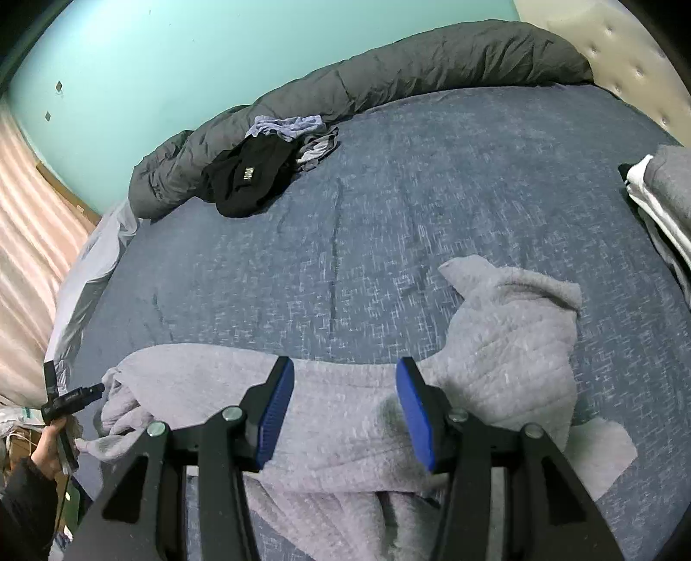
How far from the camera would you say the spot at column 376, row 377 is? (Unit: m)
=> 0.237 m
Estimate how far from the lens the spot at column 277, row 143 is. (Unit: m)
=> 0.528 m
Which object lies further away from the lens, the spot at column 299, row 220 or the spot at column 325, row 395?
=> the spot at column 299, row 220
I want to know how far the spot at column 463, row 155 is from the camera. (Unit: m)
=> 0.377 m
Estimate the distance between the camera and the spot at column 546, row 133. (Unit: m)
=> 0.325 m
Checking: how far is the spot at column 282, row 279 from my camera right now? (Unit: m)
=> 0.372 m
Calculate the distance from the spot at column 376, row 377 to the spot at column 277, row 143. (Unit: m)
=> 0.549 m
